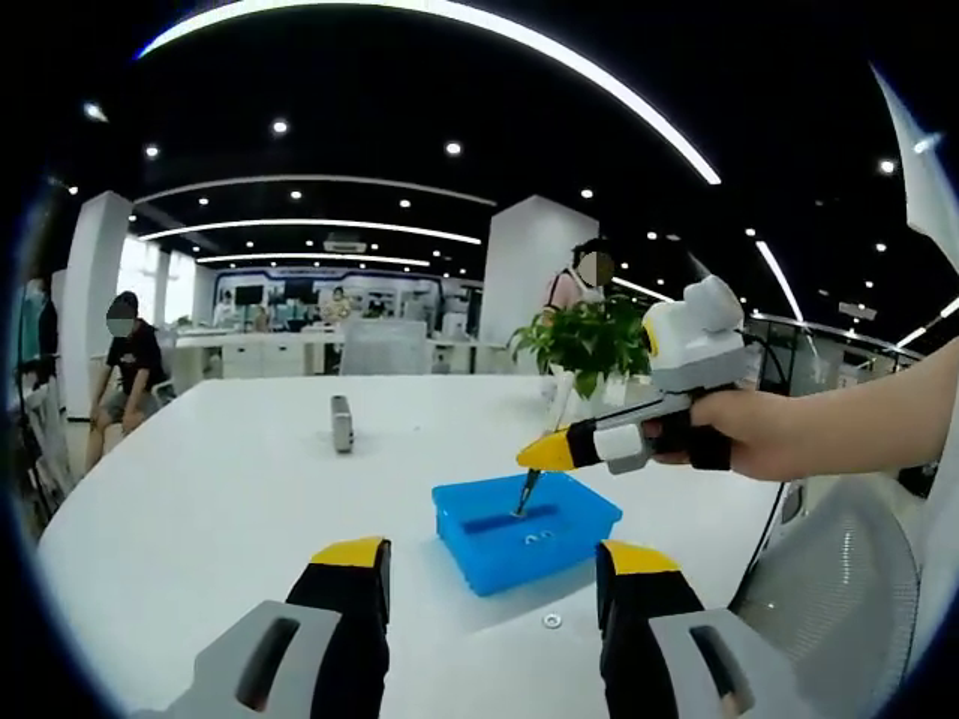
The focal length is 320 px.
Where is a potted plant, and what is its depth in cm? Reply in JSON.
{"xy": [594, 340], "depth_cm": 71.5}
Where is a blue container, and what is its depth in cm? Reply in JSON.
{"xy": [558, 539], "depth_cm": 25.2}
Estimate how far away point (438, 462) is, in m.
0.492
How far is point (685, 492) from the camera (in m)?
0.439
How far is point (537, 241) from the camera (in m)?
2.997
